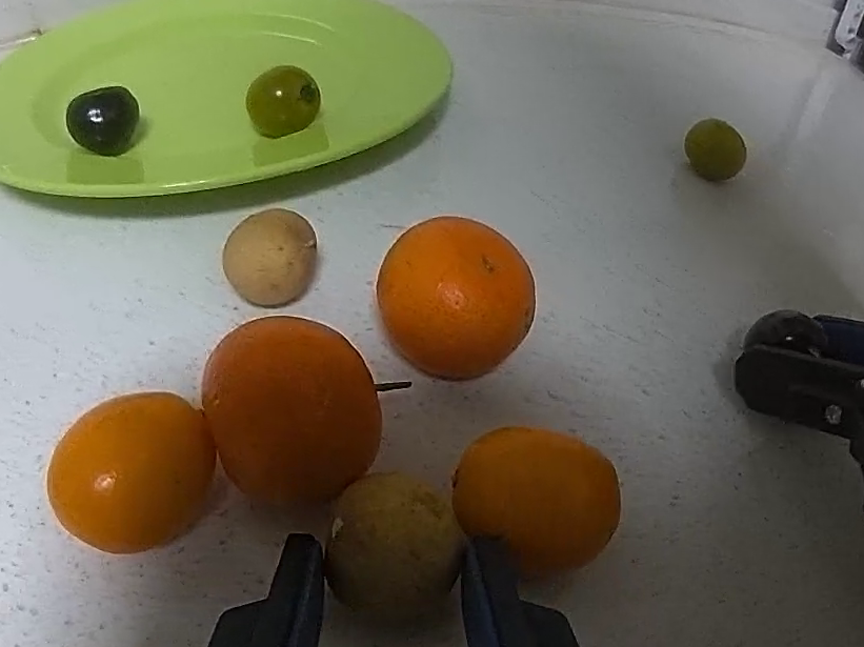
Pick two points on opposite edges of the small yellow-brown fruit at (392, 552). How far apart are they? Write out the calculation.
Actual size ≈ 2.8 cm
Edge pixels: (376, 621), (412, 475)
Size in the image = √((412 − 376)² + (621 − 475)²) = 150 px
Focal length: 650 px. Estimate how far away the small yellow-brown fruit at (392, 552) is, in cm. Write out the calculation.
Distance = focal length × actual size / size in the image = 650 × 2.8 / 150 = 12.1 cm
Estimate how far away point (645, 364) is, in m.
0.180
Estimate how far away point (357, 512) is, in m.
0.116
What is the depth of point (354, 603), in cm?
11.6
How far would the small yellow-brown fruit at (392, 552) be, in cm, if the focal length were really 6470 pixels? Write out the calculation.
Distance = focal length × actual size / size in the image = 6470 × 2.8 / 150 = 120.8 cm
